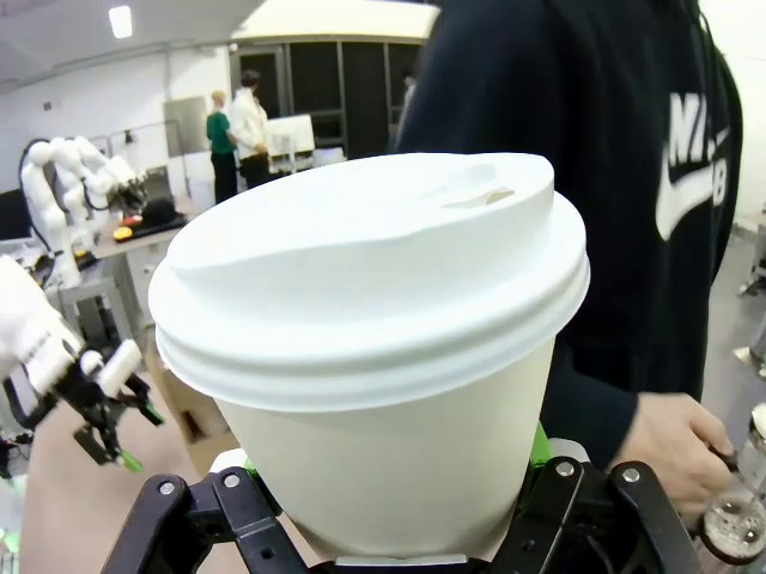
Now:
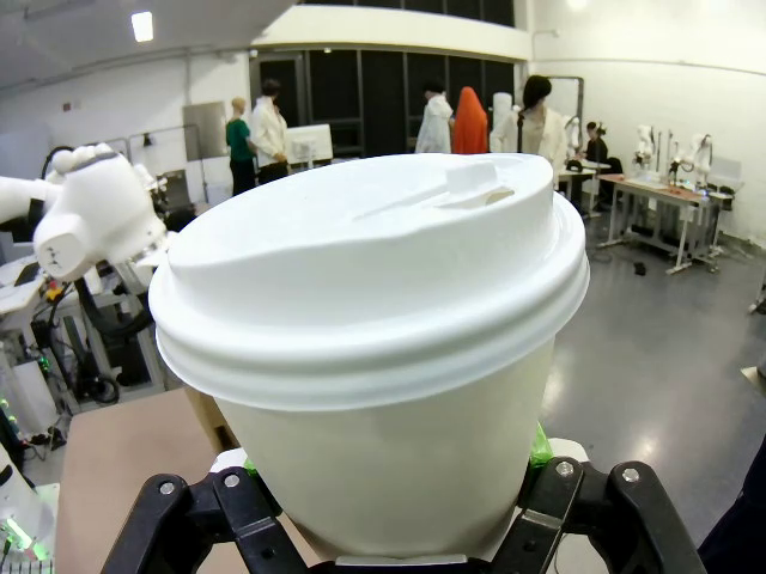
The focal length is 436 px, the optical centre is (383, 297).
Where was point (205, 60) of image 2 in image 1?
[185, 55]
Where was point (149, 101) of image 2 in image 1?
[129, 97]
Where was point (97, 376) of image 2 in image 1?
[78, 371]
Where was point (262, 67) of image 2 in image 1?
[242, 61]
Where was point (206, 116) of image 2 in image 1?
[187, 111]
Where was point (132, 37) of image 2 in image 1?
[111, 34]
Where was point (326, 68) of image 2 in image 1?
[306, 60]
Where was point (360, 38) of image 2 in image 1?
[341, 30]
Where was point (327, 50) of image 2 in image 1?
[307, 43]
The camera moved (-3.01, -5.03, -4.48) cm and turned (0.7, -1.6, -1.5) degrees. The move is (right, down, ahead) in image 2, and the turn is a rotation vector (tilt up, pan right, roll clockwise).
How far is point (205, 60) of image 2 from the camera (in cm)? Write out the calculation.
In image 1: (185, 55)
Lens distortion: too large to triangulate
Depth by eye ≈ 514.3 cm
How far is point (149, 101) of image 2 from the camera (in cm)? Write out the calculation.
In image 1: (129, 97)
Lens distortion: too large to triangulate
Depth by eye ≈ 497.7 cm
